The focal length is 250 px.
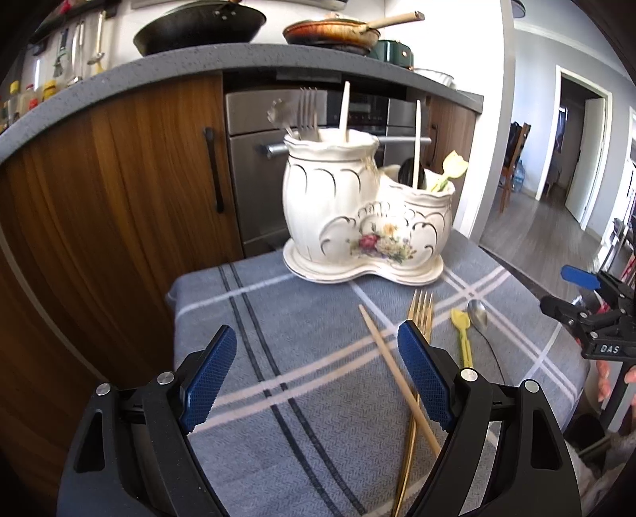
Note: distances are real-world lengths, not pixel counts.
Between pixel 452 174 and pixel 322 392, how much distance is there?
0.233 metres

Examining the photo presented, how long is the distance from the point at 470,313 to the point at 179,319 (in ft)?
1.033

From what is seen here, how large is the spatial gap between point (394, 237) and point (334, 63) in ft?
1.192

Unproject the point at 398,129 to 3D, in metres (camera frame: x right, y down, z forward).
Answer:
(0.215, -0.353, 0.557)

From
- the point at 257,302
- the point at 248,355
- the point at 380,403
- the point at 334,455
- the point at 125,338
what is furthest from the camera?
the point at 125,338

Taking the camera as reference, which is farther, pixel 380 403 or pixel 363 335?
pixel 363 335

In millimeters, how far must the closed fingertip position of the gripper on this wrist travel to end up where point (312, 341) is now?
89

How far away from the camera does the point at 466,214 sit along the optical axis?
1018mm

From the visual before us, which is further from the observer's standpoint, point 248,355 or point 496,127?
point 496,127

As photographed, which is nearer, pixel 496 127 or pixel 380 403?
pixel 380 403

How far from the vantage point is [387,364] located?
0.191 meters

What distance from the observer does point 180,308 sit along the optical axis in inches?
9.31

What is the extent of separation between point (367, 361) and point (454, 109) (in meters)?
0.904

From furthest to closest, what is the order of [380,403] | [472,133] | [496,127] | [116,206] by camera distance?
[472,133] > [496,127] > [116,206] > [380,403]

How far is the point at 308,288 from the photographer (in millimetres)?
265

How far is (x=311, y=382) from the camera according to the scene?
17.9 cm

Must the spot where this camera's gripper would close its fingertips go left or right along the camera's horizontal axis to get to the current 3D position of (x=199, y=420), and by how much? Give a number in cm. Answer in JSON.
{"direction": "left", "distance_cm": 4.1}

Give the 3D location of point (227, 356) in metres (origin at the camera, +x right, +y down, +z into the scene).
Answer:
(-0.041, 0.043, 0.100)

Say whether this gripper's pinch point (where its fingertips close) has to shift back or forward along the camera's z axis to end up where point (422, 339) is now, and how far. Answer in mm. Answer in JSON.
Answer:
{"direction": "back", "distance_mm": 36}

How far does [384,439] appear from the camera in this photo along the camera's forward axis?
0.138 m

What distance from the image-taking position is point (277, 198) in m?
0.470

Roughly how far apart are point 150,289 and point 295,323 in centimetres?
34.2

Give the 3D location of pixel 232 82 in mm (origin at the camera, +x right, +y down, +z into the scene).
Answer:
(-147, -313, 320)

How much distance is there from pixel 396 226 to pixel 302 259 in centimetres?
10.5

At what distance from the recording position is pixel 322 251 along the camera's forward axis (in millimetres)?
229

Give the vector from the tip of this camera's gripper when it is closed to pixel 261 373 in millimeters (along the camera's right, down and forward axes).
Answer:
(-46, 56, 53)

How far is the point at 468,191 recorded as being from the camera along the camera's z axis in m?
0.969
